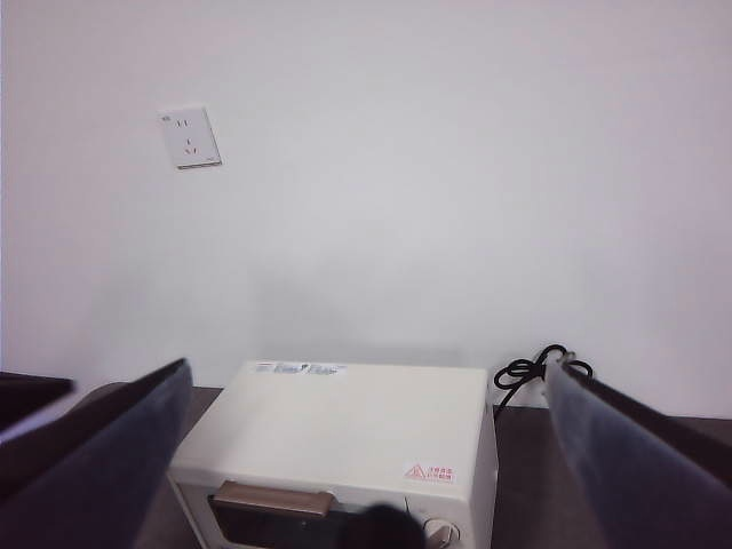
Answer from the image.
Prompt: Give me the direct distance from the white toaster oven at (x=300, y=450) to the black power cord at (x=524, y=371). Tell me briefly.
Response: Straight line: 405 millimetres.

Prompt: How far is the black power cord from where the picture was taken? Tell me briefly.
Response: Somewhere near 824 millimetres.

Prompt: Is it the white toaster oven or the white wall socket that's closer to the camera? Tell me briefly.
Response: The nearer one is the white toaster oven.

